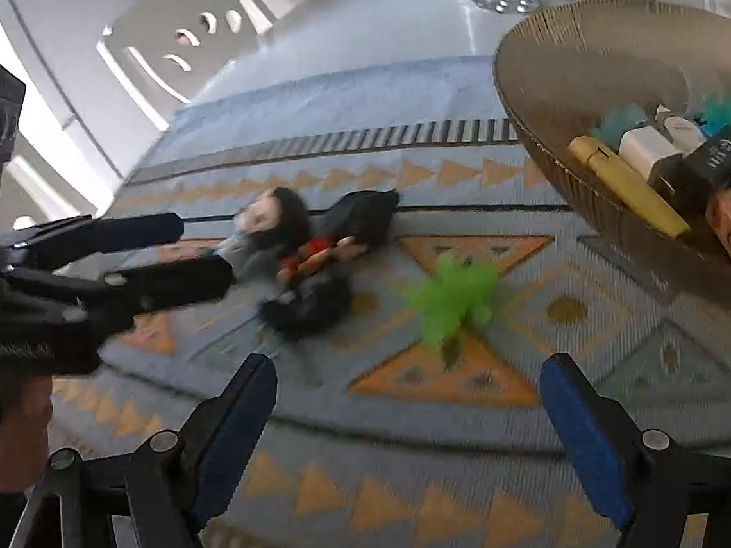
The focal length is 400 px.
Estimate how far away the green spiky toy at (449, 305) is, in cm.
17.6
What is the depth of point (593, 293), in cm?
16.8
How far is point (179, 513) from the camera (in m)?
0.049
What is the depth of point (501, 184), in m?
0.222
